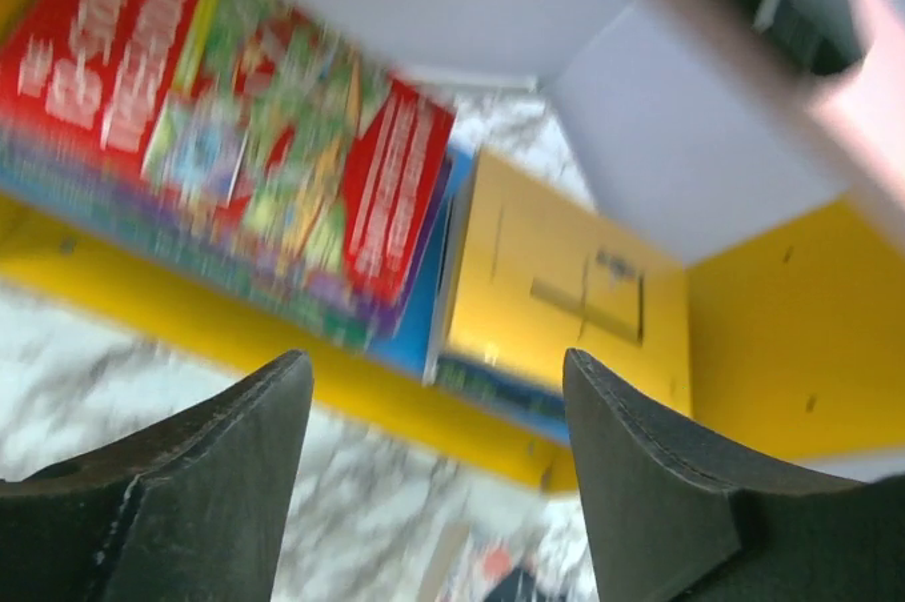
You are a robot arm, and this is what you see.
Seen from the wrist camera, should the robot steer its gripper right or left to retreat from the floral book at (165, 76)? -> right
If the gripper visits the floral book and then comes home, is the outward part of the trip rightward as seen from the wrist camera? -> no
